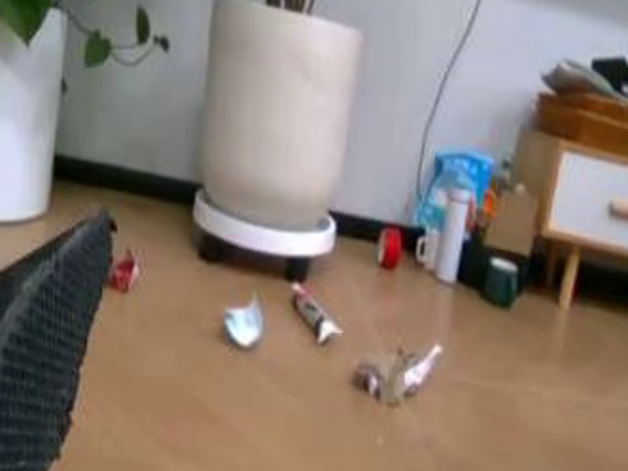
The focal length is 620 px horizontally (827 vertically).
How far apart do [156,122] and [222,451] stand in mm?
1230

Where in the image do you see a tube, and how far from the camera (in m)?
(314, 313), 1.322 m

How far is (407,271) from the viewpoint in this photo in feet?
6.06

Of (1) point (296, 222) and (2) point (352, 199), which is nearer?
(1) point (296, 222)

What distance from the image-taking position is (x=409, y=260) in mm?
1959

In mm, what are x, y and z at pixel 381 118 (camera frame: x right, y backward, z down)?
(222, -2000, -289)

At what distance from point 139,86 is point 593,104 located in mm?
1370

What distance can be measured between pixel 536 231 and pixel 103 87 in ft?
4.51

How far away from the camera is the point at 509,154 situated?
205.0 cm

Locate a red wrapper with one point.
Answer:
[122,273]

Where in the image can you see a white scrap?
(243, 322)

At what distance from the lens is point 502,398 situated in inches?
48.78

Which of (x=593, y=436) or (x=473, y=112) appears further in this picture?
(x=473, y=112)

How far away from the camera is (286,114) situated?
1.45 m

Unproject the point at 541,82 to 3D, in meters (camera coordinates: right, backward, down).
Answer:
(0.760, -2.021, -0.382)

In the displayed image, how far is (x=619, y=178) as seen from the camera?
1.77 m

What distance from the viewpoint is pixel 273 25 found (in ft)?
4.63

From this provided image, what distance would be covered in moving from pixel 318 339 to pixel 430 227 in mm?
725

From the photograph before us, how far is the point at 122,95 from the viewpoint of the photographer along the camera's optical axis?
1924 mm

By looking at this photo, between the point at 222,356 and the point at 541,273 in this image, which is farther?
the point at 541,273
